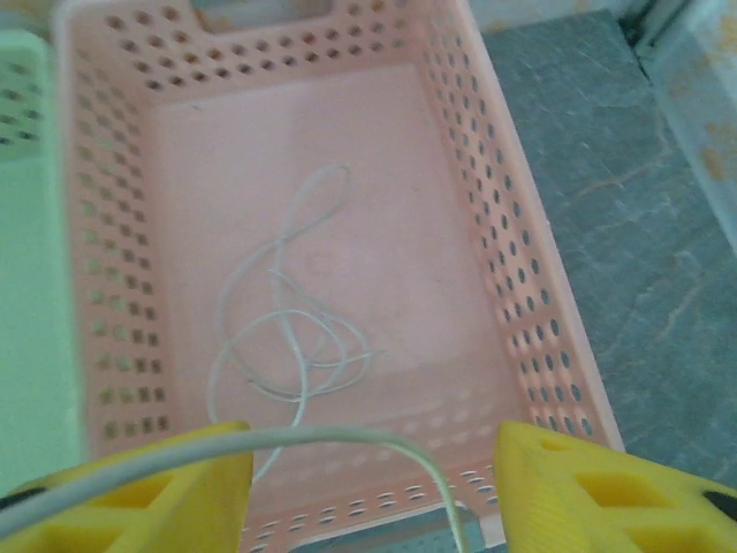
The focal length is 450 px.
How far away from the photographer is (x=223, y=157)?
29.5 cm

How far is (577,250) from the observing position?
0.292m

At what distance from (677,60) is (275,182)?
0.334m

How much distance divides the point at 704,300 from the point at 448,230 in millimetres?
170

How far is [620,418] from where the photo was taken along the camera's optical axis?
0.265 m

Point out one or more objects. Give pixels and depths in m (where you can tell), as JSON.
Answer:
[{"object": "whitish strand", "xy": [346, 436]}, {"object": "pink basket", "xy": [524, 300], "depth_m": 0.229}, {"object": "whitish cable", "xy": [288, 340]}]

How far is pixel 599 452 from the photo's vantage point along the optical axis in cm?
7.5

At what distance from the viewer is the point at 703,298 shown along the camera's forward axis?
0.286 m

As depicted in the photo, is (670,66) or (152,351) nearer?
(152,351)

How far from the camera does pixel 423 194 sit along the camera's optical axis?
293mm

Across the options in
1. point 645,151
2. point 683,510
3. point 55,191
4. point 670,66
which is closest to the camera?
point 683,510

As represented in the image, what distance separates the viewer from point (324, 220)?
0.938ft

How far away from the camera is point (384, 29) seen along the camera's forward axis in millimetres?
288

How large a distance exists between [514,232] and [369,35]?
0.543 feet

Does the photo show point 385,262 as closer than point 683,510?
No

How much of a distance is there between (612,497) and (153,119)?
0.322 metres

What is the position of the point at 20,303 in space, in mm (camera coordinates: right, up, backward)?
(-209, -18, -264)

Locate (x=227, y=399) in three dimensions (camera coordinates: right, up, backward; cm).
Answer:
(-8.3, -7.2, -25.5)
